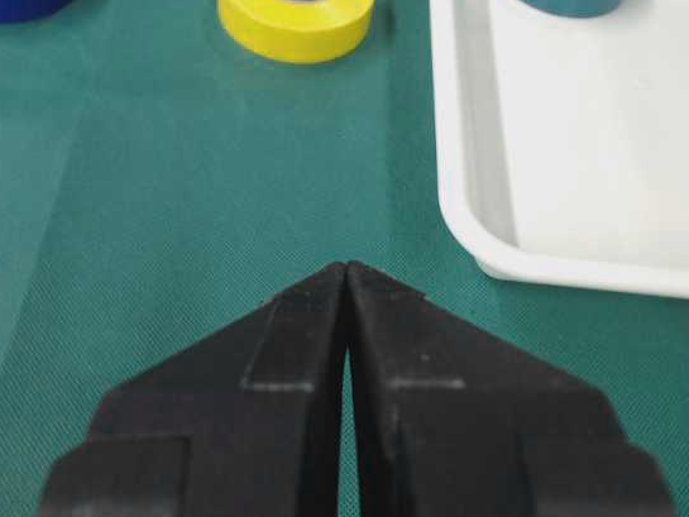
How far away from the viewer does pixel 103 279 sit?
0.982 feet

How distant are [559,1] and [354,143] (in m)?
0.143

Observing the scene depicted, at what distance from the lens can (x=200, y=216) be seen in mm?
322

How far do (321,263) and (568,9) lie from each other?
0.667ft

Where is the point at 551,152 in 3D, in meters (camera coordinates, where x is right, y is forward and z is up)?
(0.092, 0.366, 0.047)

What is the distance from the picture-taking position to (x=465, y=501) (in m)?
0.077

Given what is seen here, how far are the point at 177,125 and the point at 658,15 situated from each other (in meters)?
0.259

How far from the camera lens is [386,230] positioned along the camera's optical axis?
32.9cm

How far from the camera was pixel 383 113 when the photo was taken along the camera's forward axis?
0.366 metres

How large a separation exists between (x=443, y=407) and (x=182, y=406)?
29 mm

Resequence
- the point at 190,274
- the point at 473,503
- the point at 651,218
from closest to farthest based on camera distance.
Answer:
the point at 473,503 < the point at 190,274 < the point at 651,218

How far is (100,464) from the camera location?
0.080 m

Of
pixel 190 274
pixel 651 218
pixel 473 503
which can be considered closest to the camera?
pixel 473 503

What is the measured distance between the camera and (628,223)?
348 mm

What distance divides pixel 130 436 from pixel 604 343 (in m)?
0.258

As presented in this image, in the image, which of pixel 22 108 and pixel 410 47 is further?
pixel 410 47

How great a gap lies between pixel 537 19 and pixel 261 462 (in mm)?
381

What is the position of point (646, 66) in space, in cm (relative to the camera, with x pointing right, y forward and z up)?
(14.9, 40.8, 9.5)

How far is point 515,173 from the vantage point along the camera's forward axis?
1.164ft

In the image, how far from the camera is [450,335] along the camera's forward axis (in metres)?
0.109

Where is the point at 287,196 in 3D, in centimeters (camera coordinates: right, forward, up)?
(-2.3, 33.3, 2.5)

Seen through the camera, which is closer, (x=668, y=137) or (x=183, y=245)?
(x=183, y=245)

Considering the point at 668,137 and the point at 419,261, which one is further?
the point at 668,137
